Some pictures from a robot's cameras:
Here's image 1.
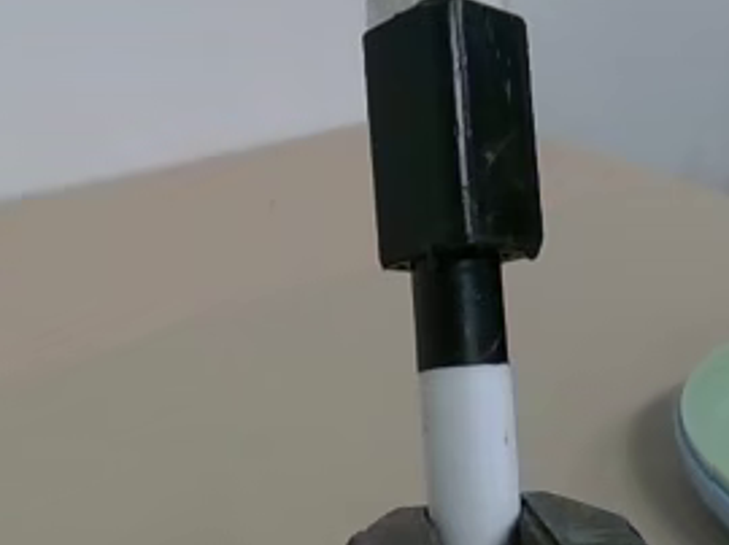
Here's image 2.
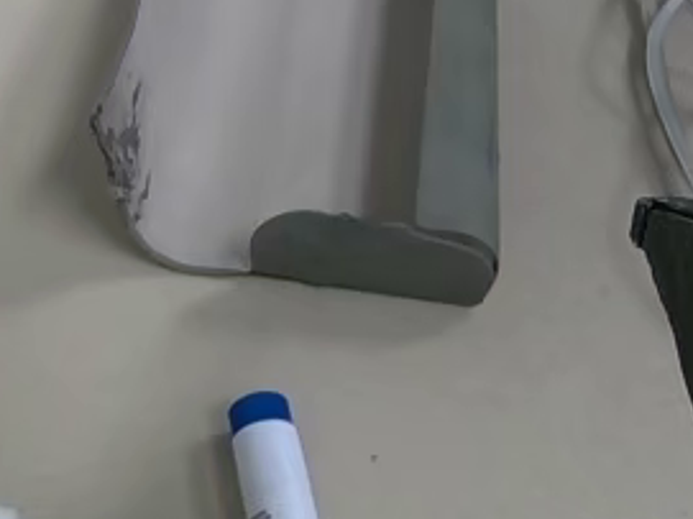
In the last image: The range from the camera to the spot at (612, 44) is 31.6 cm.
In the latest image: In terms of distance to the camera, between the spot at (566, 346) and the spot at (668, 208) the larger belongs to the spot at (566, 346).
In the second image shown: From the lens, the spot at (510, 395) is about 24.6 cm away.
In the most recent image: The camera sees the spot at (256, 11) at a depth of 31.8 cm.
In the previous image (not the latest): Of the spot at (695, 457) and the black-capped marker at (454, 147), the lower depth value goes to the black-capped marker at (454, 147).
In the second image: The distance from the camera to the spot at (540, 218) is 27.6 cm.
